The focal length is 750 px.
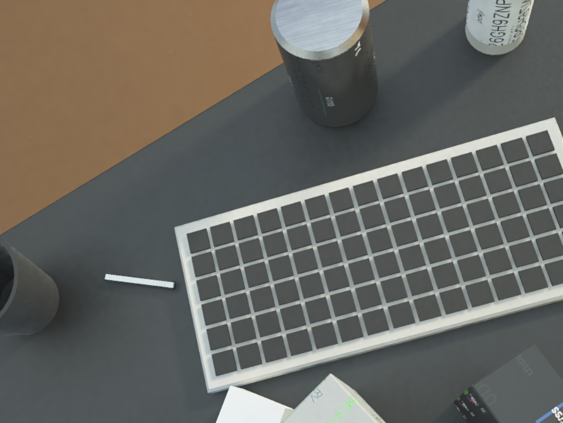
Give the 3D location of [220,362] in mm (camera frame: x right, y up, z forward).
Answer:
(-44, -110, 545)

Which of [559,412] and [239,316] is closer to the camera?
[559,412]

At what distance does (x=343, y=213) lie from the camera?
56.0 centimetres

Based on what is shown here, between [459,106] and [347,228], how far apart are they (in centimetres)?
13.4

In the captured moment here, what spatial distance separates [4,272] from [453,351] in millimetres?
352

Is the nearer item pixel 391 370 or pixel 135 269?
pixel 391 370

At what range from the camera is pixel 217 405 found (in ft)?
1.815

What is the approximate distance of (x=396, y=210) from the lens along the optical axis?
554 mm

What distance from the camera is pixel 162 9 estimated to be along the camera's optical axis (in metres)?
1.611

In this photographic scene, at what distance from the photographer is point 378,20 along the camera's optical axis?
62.0cm

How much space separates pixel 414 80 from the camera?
59.9 centimetres

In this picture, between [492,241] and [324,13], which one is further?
[492,241]

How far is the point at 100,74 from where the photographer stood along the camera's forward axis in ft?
5.224

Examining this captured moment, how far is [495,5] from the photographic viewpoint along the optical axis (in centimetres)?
52.7

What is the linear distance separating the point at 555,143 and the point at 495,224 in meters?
0.077

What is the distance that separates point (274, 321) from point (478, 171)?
0.614ft

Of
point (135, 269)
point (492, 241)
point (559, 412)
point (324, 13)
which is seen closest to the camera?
point (559, 412)

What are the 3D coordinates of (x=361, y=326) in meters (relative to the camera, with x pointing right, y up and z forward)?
(0.057, -0.083, 0.537)

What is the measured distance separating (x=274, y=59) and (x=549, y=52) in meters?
0.988

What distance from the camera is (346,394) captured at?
385 millimetres

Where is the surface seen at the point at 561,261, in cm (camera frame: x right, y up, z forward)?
(19.6, -3.5, 52.3)

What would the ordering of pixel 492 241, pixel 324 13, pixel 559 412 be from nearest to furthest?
pixel 559 412, pixel 324 13, pixel 492 241

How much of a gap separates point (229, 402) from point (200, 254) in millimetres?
117
